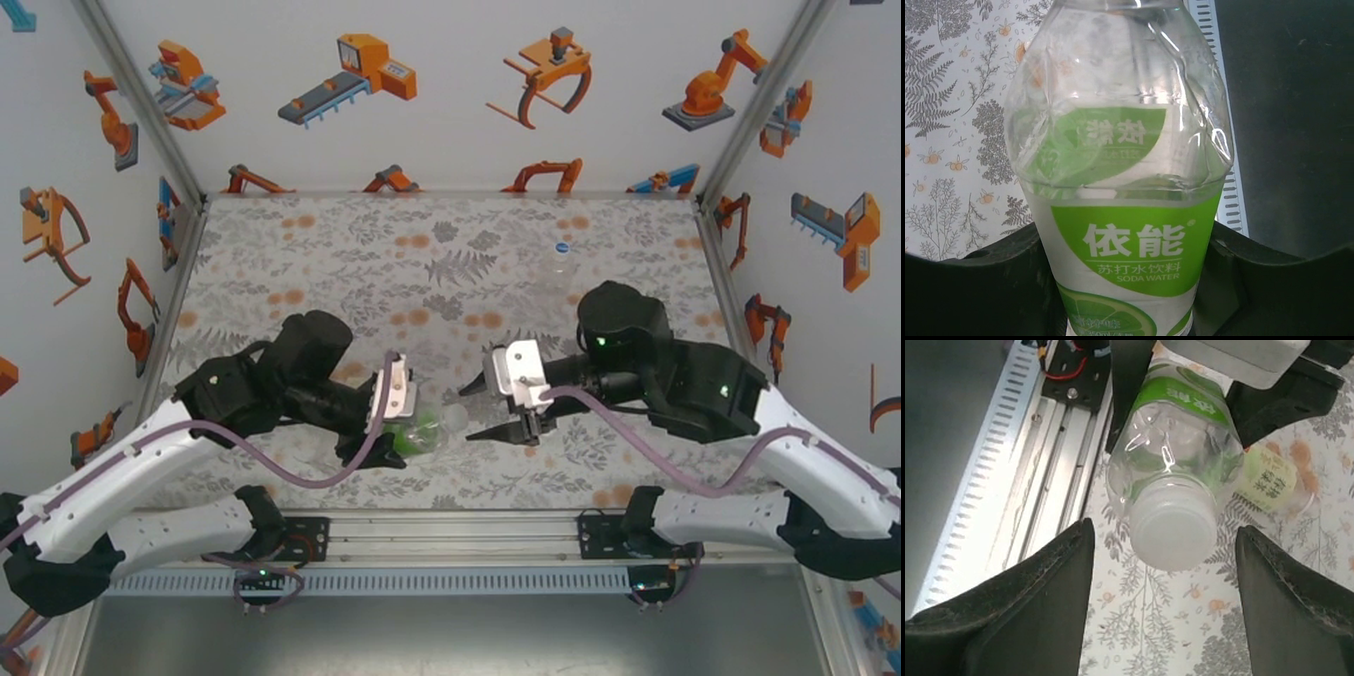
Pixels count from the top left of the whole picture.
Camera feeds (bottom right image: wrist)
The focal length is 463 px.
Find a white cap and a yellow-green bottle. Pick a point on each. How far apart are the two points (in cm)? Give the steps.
White cap: pixel (1173, 528), depth ≈ 16.9 cm
Yellow-green bottle: pixel (1274, 480), depth ≈ 51.5 cm
Difference in the image plane ≈ 11.6 cm
Depth difference = 51.5 - 16.9 = 34.6 cm
Total distance = √(difference in the image plane² + depth difference²) = √(11.6² + 34.6²) = 36.5 cm
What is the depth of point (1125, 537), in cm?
51.0
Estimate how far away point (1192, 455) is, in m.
0.195
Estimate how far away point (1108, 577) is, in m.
0.491
